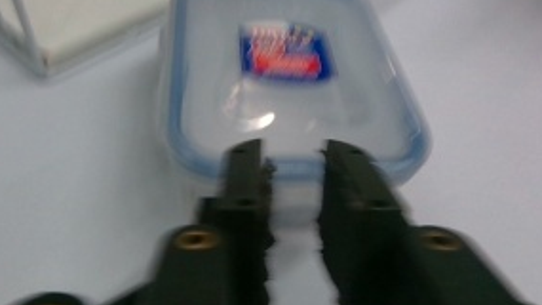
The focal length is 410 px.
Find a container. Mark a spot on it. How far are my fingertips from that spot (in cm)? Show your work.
Where the fingertips would meet: at (290, 189), depth ≈ 11.4 cm
Container: at (290, 67), depth ≈ 15.6 cm
Forward = object depth - fingertip depth = 15.6 - 11.4 = 4.2 cm
Right of the fingertips ≈ 0.4 cm
Down from the fingertips ≈ -4.3 cm
Straight-line distance = √(forward² + right² + down²) = √(4.2² + 0.4² + (-4.3)²) = 6.0 cm
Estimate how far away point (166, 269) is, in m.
0.07
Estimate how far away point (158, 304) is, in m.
0.06
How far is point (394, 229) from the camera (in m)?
0.08
